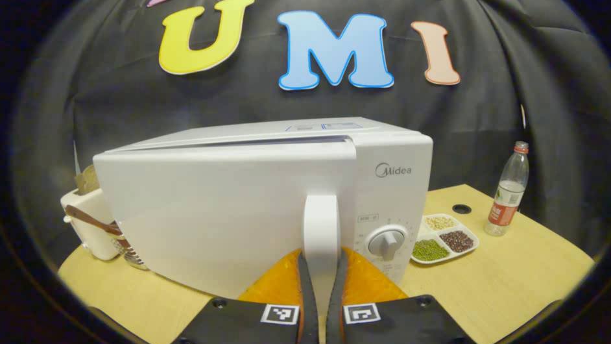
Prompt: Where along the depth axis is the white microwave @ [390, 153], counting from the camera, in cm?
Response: Somewhere near 16.4 centimetres.

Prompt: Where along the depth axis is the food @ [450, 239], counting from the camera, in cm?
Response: Somewhere near 33.6 centimetres.

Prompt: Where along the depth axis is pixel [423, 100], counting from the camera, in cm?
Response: Somewhere near 56.5 centimetres.

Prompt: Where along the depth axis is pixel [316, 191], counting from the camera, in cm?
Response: Somewhere near 16.3 centimetres.

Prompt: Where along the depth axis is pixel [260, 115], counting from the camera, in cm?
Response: Somewhere near 55.4 centimetres.

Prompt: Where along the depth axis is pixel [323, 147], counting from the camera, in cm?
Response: Somewhere near 16.0 centimetres.

